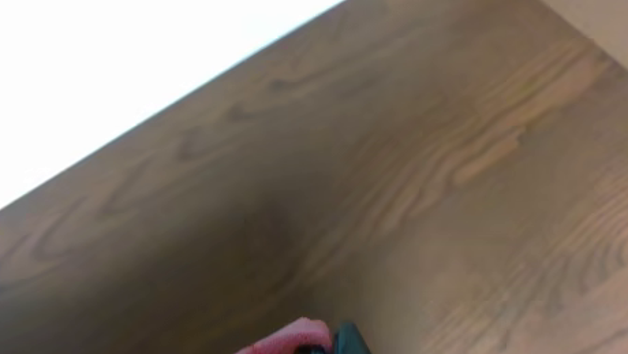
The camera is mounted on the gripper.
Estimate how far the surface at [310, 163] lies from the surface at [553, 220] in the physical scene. Around 30.5cm
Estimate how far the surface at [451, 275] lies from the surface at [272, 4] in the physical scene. Around 42.5cm
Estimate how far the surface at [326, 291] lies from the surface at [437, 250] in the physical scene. Around 13.9cm
